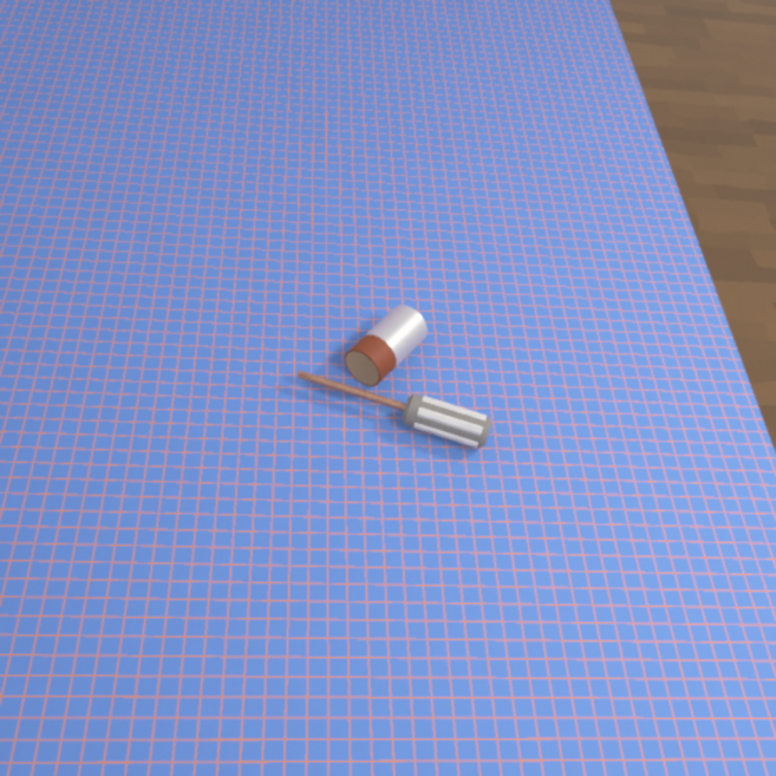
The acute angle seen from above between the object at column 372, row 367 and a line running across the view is 54°.
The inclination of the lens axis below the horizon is 50°.
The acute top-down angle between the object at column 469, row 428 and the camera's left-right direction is 17°.
